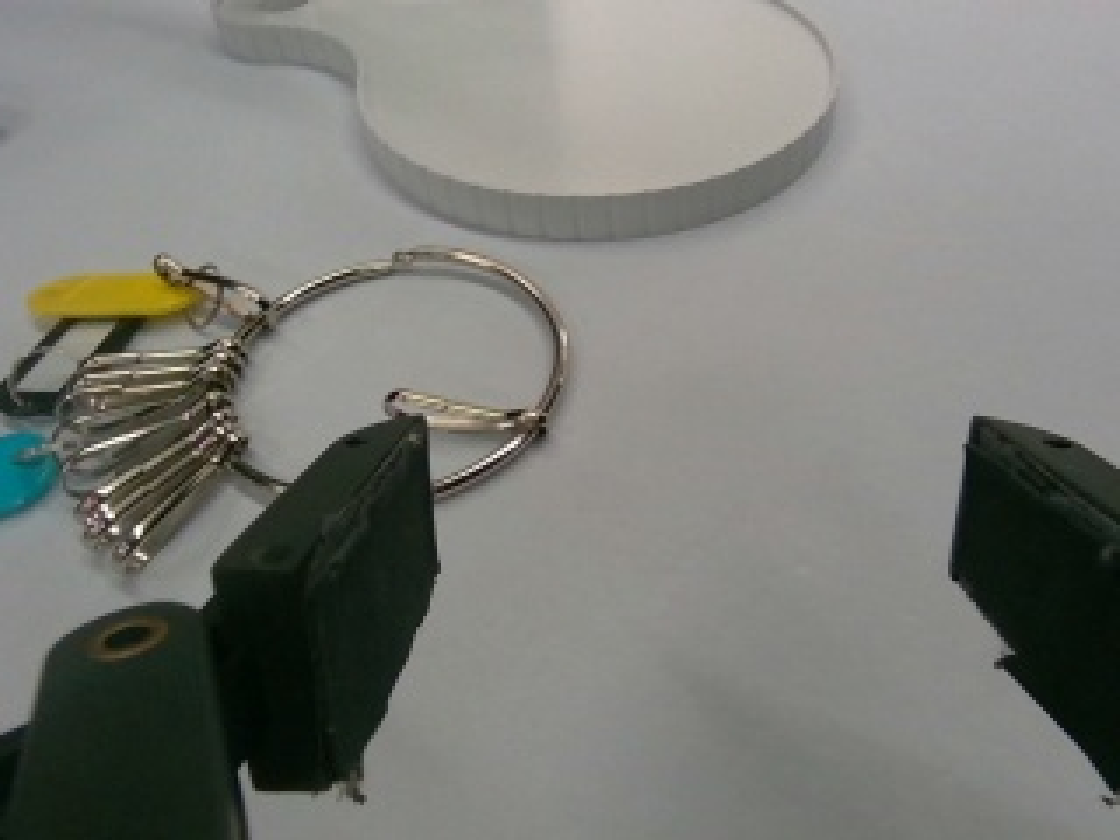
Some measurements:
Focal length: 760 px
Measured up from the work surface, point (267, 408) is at 0.00 metres.
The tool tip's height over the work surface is 0.05 metres.
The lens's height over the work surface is 0.15 metres.
